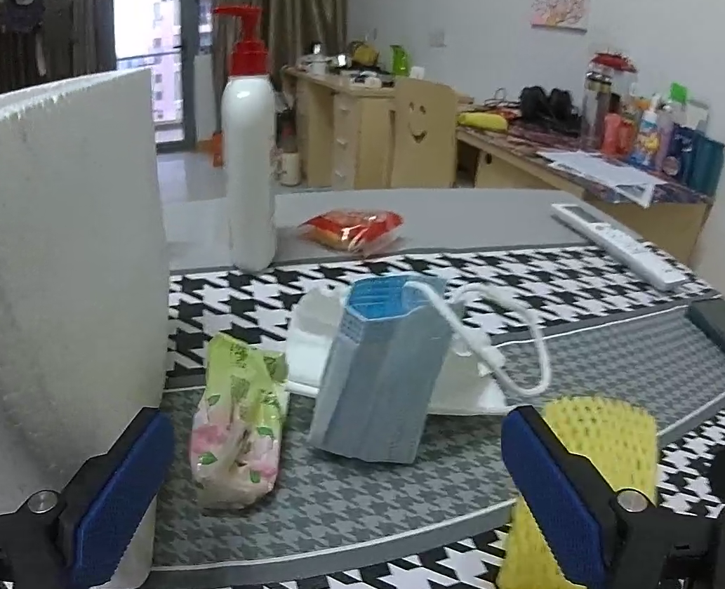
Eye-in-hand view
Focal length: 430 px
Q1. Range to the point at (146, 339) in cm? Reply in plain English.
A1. It's 17.7 centimetres away.

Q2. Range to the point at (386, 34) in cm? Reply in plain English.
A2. It's 253.5 centimetres away.

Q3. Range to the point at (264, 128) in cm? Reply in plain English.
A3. It's 27.6 centimetres away.

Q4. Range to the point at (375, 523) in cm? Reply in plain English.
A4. It's 16.3 centimetres away.

